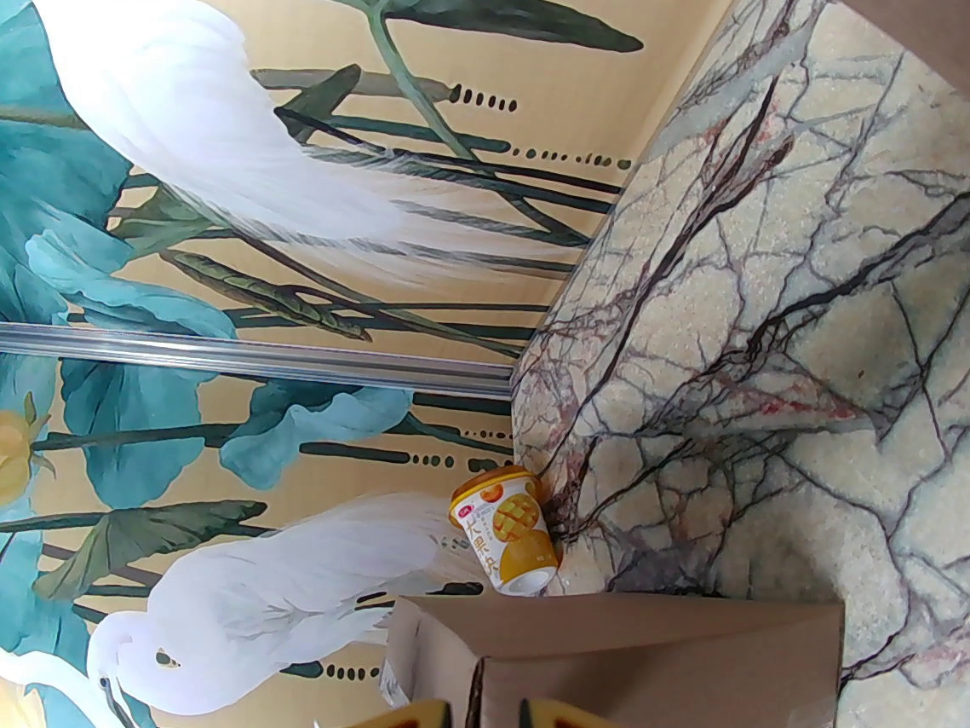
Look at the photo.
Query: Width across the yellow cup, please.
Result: 7.5 cm
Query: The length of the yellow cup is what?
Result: 12.7 cm
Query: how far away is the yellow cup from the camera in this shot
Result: 52.7 cm
